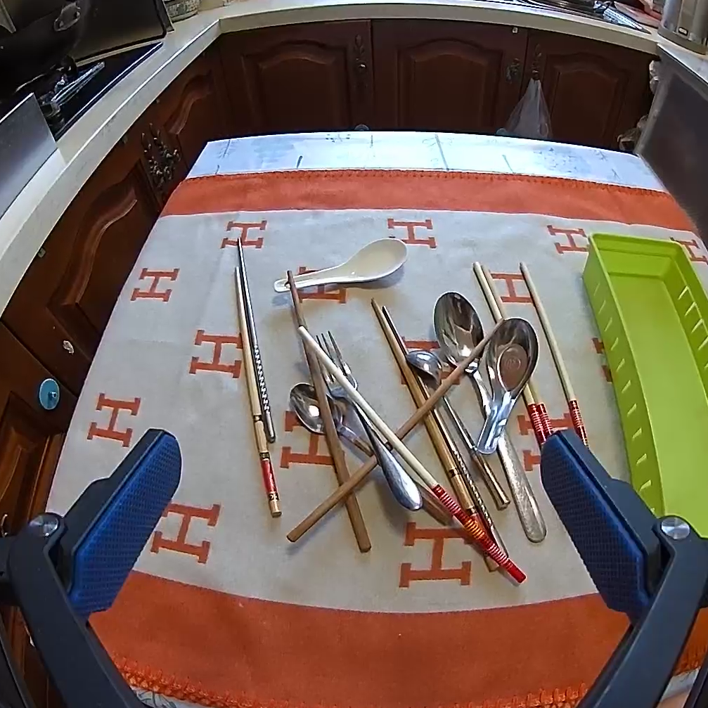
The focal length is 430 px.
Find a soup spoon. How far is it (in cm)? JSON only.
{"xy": [353, 266], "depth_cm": 39.9}
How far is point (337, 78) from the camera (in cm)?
93.1
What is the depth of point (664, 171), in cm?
83.4
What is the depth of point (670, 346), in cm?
33.2
